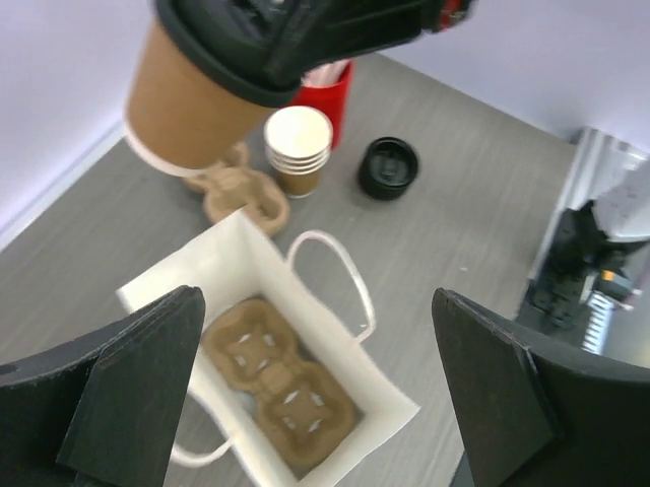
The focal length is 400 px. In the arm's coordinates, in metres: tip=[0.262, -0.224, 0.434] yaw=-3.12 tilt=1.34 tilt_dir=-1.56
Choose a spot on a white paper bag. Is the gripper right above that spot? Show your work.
White paper bag: pixel (231, 261)
Spot straight below the gripper: (303, 401)
Gap right in the image ~ -0.078 m
Gap up in the image ~ 0.120 m
Image right, in the arm's axes = (cos(yaw), sin(yaw)) = (cos(-3.12), sin(-3.12)) = (-1.000, -0.022)
Image up, in the arm's axes = (-sin(yaw), cos(yaw)) = (0.022, -1.000)
Move = gap right * image right + gap up * image up = -0.078 * (-1.000, -0.022) + 0.120 * (0.022, -1.000) = (0.081, -0.118) m
New position = tip + move = (0.262, -0.224) + (0.081, -0.118) = (0.343, -0.342) m
Length of the move = sqrt(0.081**2 + (-0.118)**2) = 0.143 m
Lined up (within 0.02 m)? 0.143 >= 0.02, so no
